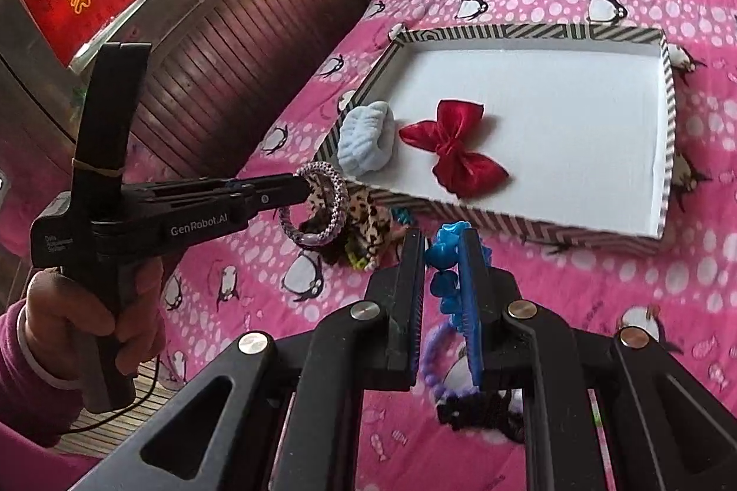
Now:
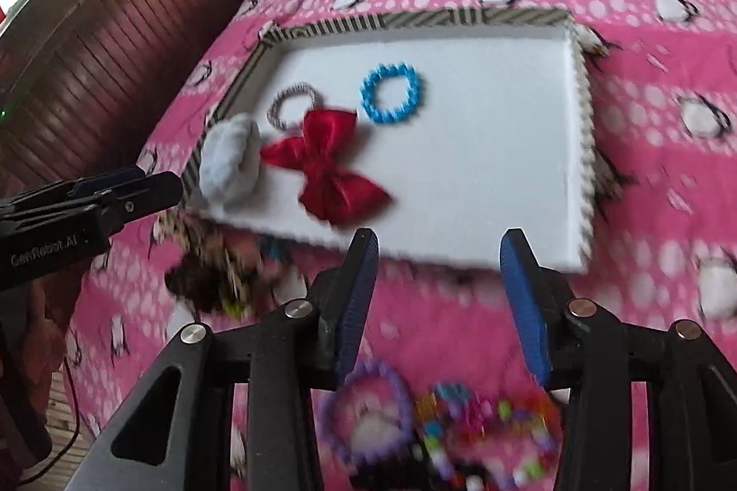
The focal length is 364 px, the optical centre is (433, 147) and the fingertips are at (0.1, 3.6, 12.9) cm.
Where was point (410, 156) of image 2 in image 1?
[526, 144]
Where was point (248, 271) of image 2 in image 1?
[383, 225]
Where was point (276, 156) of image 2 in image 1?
[411, 136]
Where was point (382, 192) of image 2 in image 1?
[502, 172]
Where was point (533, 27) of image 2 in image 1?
[632, 44]
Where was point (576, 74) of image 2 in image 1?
[666, 86]
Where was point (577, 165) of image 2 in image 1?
[662, 161]
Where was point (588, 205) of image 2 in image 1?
[668, 193]
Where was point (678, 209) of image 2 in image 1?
out of view
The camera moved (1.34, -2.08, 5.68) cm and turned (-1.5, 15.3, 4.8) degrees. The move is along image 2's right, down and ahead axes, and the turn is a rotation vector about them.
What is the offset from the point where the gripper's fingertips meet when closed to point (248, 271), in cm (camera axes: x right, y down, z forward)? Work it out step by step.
In image 1: (383, 225)
Lens distortion: too large to triangulate
Depth by eye ≈ 20.8 cm
Right of the camera ≈ -12.2 cm
Down from the camera ≈ 8.2 cm
From the fingertips = (right, down, depth) - fingertips = (-12.2, 8.2, 20.8) - (0.1, 3.6, 12.9) = (-12.3, 4.6, 7.9) cm
Would closing now pinch that exact spot? no
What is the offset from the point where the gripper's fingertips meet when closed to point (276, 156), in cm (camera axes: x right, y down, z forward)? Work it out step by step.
In image 1: (411, 136)
Lens distortion: too large to triangulate
Depth by eye ≈ 26.6 cm
Right of the camera ≈ -12.3 cm
Down from the camera ≈ 0.7 cm
From the fingertips = (right, down, depth) - fingertips = (-12.3, 0.7, 26.6) - (0.1, 3.6, 12.9) = (-12.4, -2.9, 13.7) cm
Would closing now pinch that exact spot? no
